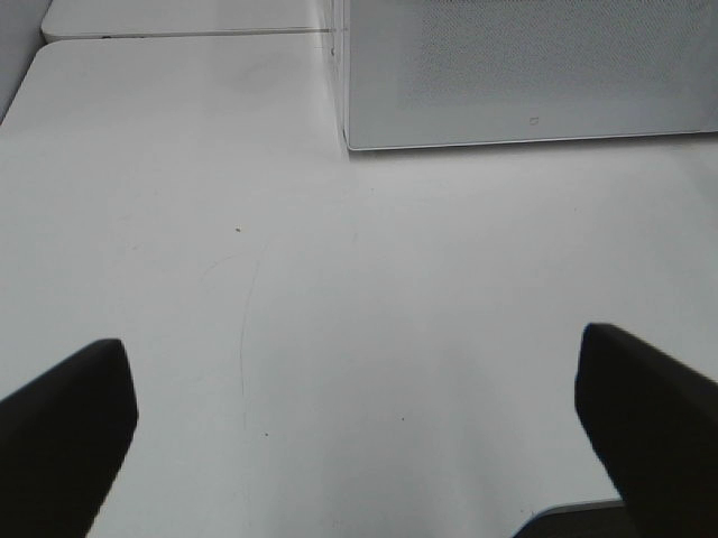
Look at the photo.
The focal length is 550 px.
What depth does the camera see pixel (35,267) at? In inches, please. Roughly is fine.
18 inches or so.
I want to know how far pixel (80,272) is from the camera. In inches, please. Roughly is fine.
18 inches or so.
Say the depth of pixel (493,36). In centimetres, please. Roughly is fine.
The depth is 45 centimetres.
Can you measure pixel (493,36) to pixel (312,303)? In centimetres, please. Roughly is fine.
roughly 26 centimetres
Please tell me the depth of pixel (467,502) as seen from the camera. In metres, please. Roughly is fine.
Around 0.34 metres.
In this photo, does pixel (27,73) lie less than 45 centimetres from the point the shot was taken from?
nope
